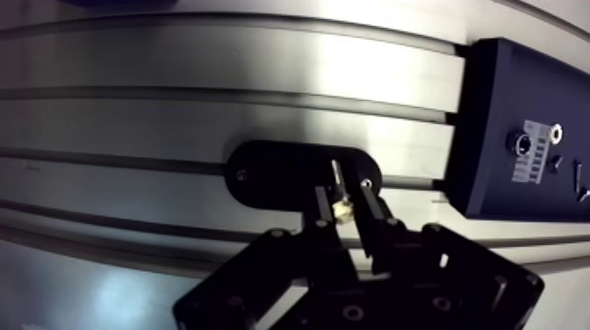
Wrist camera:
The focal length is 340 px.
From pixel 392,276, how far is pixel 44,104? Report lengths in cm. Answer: ~25.8 cm
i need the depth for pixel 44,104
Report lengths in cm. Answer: ~20.9 cm
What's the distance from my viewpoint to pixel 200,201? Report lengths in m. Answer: ~0.232 m
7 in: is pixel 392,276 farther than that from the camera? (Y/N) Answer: N
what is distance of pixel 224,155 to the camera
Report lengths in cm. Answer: ~22.3 cm
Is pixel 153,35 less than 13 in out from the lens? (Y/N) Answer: Y
